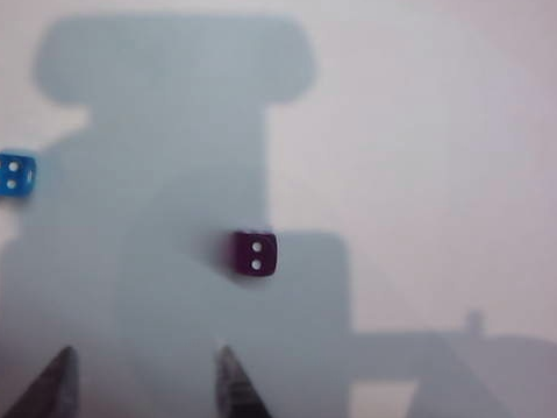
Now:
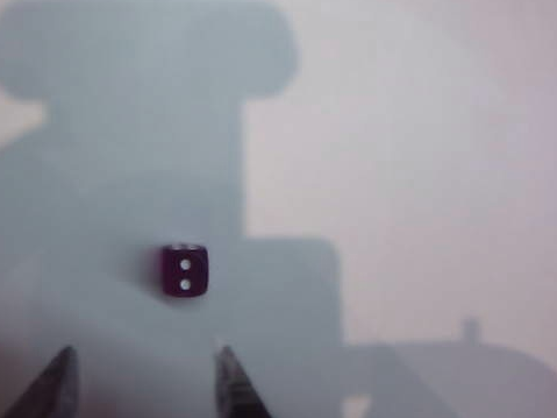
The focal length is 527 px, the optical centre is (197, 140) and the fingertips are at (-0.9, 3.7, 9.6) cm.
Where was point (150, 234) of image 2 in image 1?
[215, 220]
